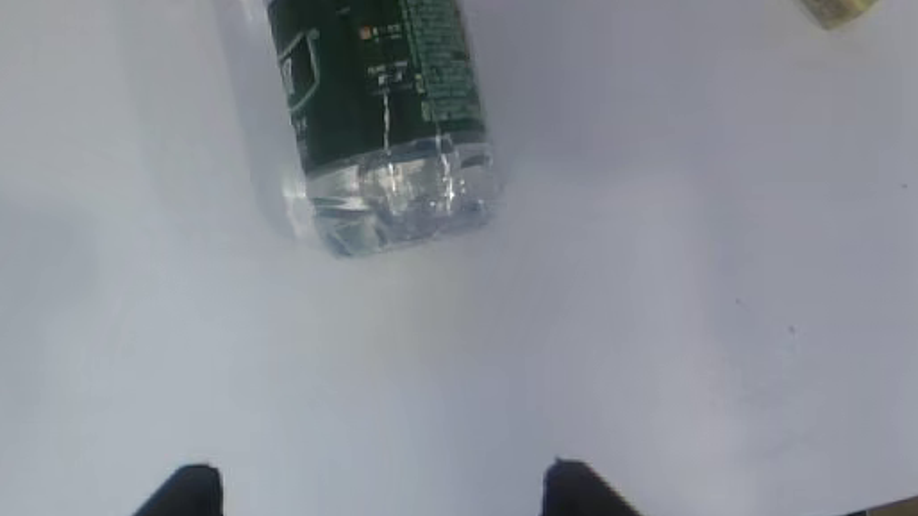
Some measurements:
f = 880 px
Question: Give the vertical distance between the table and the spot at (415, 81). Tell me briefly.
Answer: Its height is 2.3 inches.

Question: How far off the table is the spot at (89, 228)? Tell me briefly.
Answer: Its height is 0.0 inches.

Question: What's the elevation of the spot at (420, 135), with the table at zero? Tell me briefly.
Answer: It's 2.3 inches up.

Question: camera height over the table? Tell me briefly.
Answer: The camera is at 12.3 inches.

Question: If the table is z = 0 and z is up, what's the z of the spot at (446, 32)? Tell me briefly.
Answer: It's 2.0 inches up.

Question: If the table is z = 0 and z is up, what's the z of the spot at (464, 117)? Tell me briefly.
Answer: Its height is 2.0 inches.

